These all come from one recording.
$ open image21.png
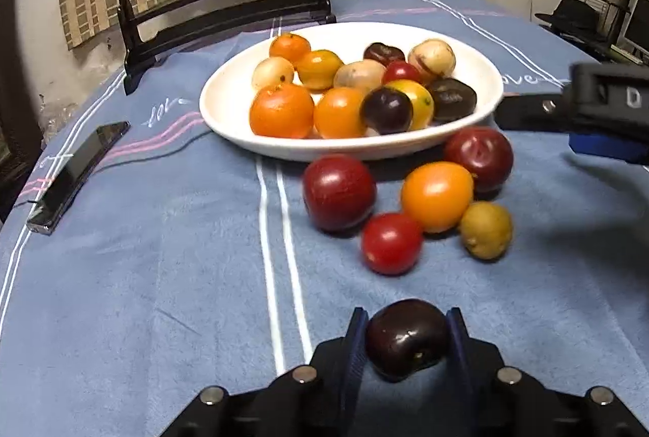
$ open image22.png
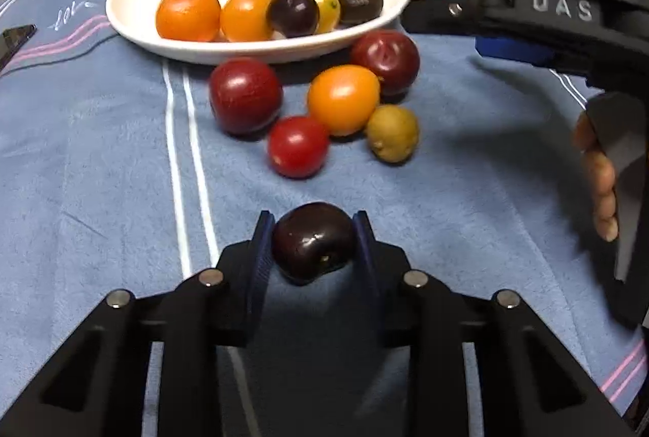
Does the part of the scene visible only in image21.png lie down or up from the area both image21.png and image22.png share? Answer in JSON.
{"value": "up"}
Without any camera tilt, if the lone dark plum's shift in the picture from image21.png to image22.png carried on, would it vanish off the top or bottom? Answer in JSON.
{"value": "top"}
